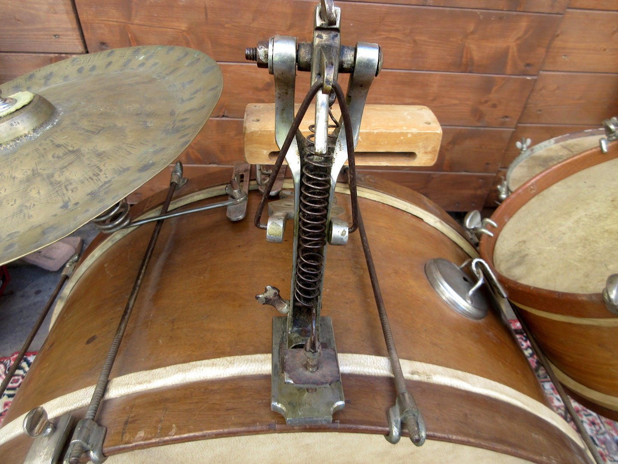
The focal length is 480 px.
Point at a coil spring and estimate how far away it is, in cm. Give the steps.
Pixel: (312, 219)
Endpoints: (306, 305), (314, 124)
Apparent size = sqrt((314 - 306)^2 + (305 - 124)^2) = 181 px
True size: about 12.5 cm
Depth = focal length * true size / apparent size = 480 * 12.5 / 181 = 33.1 cm
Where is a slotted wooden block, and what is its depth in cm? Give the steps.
Pixel: (374, 137)
Endpoints: (244, 131), (441, 137)
Apparent size = sqrt((441 - 244)^2 + (137 - 131)^2) = 197 px
True size: about 20.8 cm
Depth = focal length * true size / apparent size = 480 * 20.8 / 197 = 50.7 cm
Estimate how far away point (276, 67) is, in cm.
30.9
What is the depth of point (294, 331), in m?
0.38
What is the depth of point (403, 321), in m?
0.44
